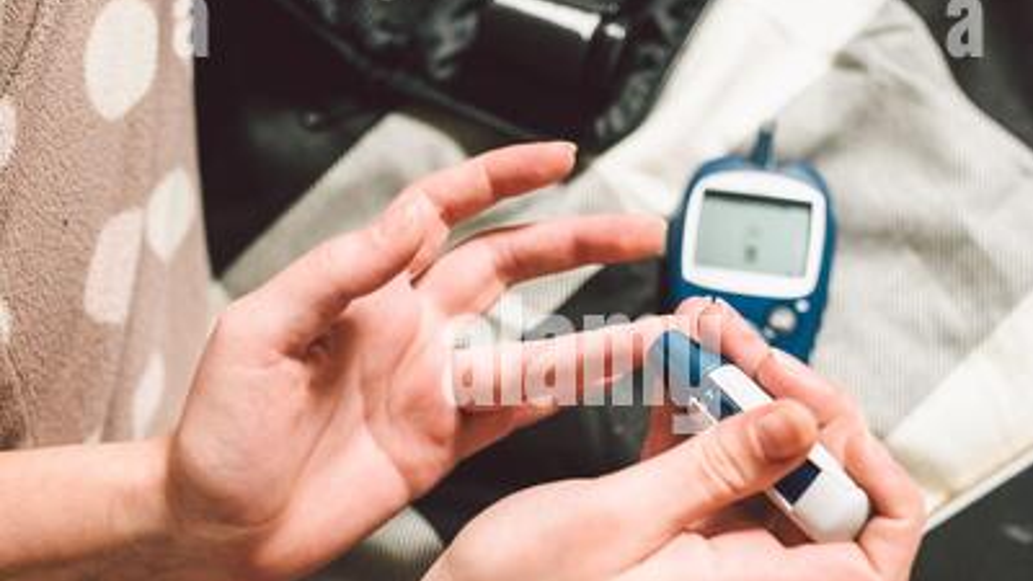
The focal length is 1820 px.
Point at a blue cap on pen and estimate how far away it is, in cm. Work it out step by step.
Pixel: (680, 365)
Endpoints: (654, 342), (701, 383)
Size in the image = sqrt((701 - 654)**2 + (383 - 342)**2) = 62 px
Physical size ~ 2.1 cm
Distance = focal length * physical size / size in the image = 1820 * 2.1 / 62 = 61.6 cm
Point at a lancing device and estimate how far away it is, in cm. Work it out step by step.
Pixel: (742, 393)
Endpoints: (659, 339), (858, 533)
Size in the image = sqrt((858 - 659)**2 + (533 - 339)**2) = 278 px
Physical size ~ 9.0 cm
Distance = focal length * physical size / size in the image = 1820 * 9.0 / 278 = 58.9 cm
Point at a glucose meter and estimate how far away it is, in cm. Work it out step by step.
Pixel: (757, 244)
Endpoints: (724, 158), (804, 360)
Size in the image = sqrt((804 - 724)**2 + (360 - 158)**2) = 217 px
Physical size ~ 8.7 cm
Distance = focal length * physical size / size in the image = 1820 * 8.7 / 217 = 73.0 cm
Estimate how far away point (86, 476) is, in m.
0.650
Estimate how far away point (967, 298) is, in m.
0.743
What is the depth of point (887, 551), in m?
0.587
